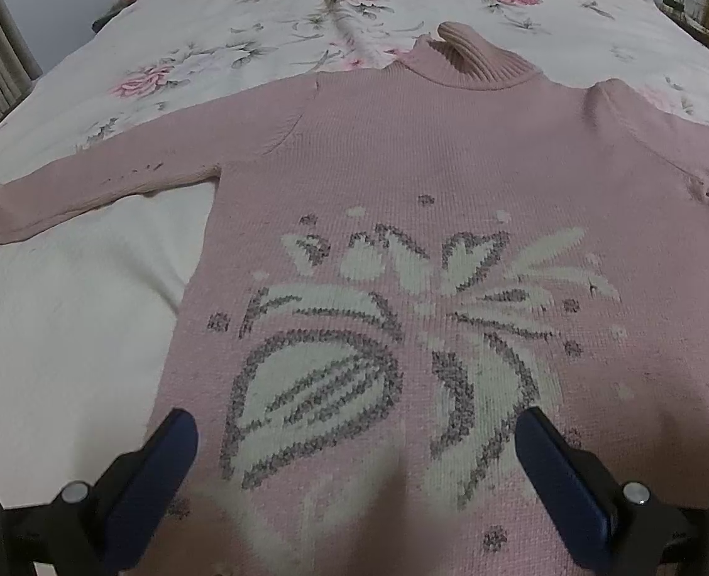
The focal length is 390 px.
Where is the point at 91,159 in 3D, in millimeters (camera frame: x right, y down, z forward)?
(-287, -145, 337)

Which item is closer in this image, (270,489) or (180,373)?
(270,489)

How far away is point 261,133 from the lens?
0.327 meters

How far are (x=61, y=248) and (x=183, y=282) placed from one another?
0.472 ft

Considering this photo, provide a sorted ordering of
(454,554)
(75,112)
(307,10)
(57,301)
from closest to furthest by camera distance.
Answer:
(454,554)
(57,301)
(75,112)
(307,10)

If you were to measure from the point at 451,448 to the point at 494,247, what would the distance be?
13.6 cm

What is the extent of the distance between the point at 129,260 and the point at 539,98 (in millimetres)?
420

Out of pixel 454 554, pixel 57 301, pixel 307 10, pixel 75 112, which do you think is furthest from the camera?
pixel 307 10

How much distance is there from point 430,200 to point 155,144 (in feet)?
0.899

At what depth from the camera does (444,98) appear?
0.357m

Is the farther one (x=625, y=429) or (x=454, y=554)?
(x=625, y=429)

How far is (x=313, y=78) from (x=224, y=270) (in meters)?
0.266

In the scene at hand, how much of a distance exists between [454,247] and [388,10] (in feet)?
1.790

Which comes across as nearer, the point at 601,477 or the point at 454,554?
the point at 601,477

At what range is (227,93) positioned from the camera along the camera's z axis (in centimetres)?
39.4

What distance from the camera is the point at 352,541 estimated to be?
0.142 meters

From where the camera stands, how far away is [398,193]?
0.275 m

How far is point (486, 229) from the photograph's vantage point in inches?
9.88

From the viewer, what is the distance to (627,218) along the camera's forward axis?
24.8cm

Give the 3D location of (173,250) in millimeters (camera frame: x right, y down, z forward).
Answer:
(-126, -27, 250)

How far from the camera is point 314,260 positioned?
236 millimetres

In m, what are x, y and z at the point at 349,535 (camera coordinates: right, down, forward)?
(-0.002, 0.107, 0.143)

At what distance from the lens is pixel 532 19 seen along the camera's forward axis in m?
0.517
